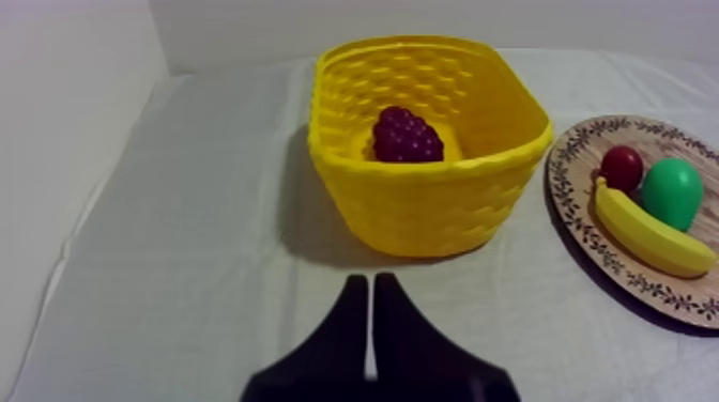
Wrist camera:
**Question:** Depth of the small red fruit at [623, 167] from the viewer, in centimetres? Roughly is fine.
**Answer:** It's 36 cm away.

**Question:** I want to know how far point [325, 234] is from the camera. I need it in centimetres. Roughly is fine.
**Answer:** The depth is 38 cm.

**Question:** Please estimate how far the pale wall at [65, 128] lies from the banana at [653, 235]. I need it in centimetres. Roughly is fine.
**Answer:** roughly 62 cm

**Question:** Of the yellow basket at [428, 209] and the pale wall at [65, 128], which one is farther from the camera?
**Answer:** I think the pale wall.

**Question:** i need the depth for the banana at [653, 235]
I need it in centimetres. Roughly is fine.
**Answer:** Depth: 30 cm.

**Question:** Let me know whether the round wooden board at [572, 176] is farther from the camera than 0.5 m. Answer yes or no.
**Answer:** No.

